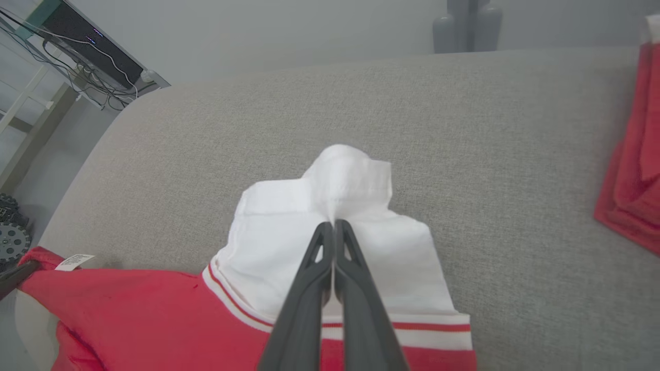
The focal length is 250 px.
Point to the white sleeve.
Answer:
[279, 221]

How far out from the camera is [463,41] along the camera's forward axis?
0.48m

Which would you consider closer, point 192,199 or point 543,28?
point 192,199

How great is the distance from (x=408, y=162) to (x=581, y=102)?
139 millimetres

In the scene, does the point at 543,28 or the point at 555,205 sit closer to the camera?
the point at 555,205

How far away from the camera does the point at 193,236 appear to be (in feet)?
0.84

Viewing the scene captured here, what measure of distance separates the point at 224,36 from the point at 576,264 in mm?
775

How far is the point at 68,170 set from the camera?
1.38m

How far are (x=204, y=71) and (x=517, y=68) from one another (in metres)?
0.84

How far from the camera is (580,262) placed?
0.14 m

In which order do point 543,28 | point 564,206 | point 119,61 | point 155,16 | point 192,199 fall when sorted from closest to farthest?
point 564,206
point 192,199
point 543,28
point 155,16
point 119,61

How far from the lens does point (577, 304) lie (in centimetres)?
13.3

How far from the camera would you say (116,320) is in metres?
0.21

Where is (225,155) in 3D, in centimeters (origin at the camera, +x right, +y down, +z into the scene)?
(-12.3, -3.4, 30.1)

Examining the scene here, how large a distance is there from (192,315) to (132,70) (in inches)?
58.25

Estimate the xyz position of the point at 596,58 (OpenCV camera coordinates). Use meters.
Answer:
(0.229, -0.108, 0.207)

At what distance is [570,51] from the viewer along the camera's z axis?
0.725 feet

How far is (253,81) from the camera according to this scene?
1.233 ft
